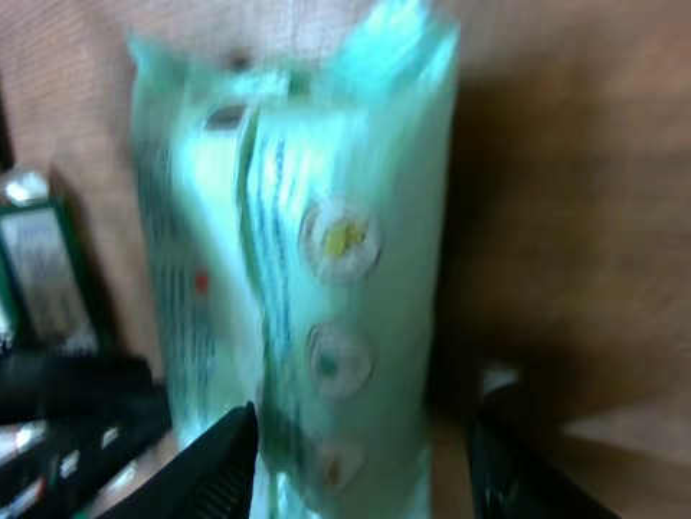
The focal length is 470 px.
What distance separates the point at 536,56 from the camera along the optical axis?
7.2 cm

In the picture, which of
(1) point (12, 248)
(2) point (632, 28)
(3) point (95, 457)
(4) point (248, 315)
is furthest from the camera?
(1) point (12, 248)

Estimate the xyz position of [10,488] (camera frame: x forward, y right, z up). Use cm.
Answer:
(14.2, -9.9, -6.8)

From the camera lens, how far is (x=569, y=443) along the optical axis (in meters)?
0.085

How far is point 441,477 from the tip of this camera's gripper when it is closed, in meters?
0.025

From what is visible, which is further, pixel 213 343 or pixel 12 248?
pixel 12 248

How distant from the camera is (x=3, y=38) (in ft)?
0.567

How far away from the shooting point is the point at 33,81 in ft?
0.551

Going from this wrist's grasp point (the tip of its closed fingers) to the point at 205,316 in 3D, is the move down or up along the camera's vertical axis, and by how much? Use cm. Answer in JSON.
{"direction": "up", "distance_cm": 2.2}

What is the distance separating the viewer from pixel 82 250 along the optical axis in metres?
0.178

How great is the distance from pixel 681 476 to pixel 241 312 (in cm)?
8.1

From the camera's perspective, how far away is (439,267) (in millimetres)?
91

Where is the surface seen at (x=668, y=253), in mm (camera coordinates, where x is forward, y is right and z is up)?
(68, 49, 1)

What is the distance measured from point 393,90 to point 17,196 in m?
0.163

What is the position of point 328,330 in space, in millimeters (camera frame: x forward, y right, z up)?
(74, -2, -11)

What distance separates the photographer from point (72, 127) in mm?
160

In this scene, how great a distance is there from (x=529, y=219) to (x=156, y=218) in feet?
0.250

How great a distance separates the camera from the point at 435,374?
9.8 cm

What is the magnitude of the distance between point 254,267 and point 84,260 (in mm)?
129

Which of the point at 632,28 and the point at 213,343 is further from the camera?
the point at 213,343

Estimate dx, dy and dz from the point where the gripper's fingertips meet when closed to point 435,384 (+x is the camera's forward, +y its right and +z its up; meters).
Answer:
(0.004, 0.016, 0.008)

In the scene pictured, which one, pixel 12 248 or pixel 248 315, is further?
pixel 12 248

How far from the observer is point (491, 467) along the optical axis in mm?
79

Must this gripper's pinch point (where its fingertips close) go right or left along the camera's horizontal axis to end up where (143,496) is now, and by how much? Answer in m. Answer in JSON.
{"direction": "left", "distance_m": 0.030}

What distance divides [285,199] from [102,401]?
3.40 inches

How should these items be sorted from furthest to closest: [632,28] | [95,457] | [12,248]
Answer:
[12,248], [95,457], [632,28]

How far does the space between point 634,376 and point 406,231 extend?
4.5 cm
